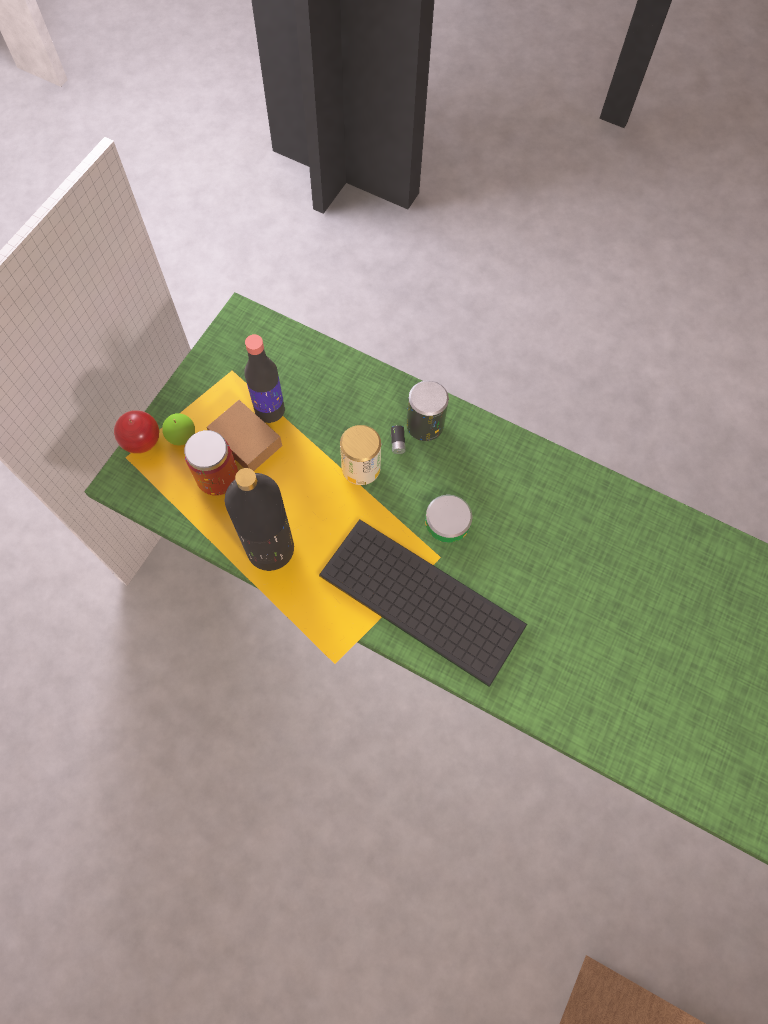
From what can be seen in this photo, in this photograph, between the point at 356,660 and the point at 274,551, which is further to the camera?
the point at 356,660

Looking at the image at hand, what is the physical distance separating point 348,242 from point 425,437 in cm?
161.3

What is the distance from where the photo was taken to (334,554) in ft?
4.658

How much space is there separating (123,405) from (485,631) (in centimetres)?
105.3

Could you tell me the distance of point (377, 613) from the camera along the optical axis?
138.6 cm

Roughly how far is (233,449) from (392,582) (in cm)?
39.0

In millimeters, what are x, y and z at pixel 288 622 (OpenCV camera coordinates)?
(-284, 329, 2327)

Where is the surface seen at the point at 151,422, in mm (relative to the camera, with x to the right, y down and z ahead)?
(-434, -167, 1461)

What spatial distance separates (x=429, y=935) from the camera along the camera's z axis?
2.023 metres

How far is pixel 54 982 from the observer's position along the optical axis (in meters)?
1.969

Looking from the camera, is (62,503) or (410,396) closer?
(410,396)

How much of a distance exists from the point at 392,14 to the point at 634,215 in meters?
1.182

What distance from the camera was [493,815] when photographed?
213.5cm

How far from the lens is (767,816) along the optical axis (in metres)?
1.278

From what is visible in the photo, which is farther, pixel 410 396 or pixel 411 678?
pixel 411 678

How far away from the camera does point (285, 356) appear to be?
1.593 meters

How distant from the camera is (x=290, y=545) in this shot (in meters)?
1.387
